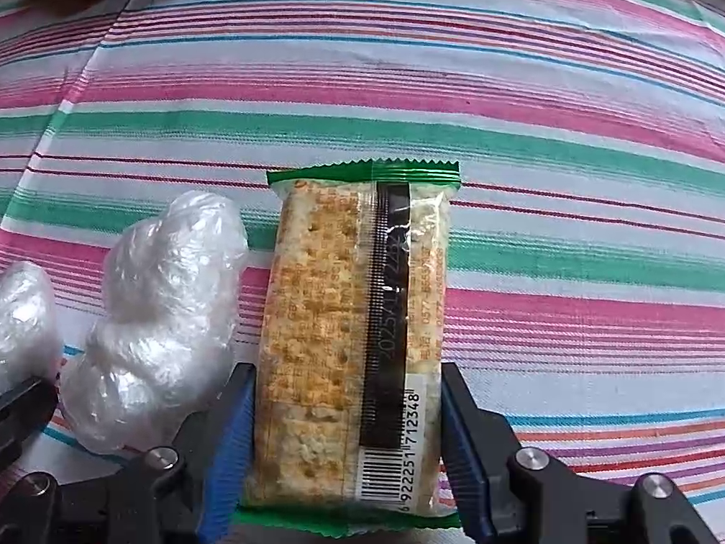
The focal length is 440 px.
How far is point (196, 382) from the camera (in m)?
0.10
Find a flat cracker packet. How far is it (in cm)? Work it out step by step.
Location: (350, 342)
Endpoints: (262, 329), (442, 342)
Span in pixels = √((442 − 262)² + (342 − 329)²) = 180 px
Real span ≈ 4.7 cm
Depth = focal length × real span ÷ span in pixels = 440 × 4.7 ÷ 180 = 11.5 cm
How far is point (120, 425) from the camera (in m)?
0.09
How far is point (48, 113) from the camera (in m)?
0.18
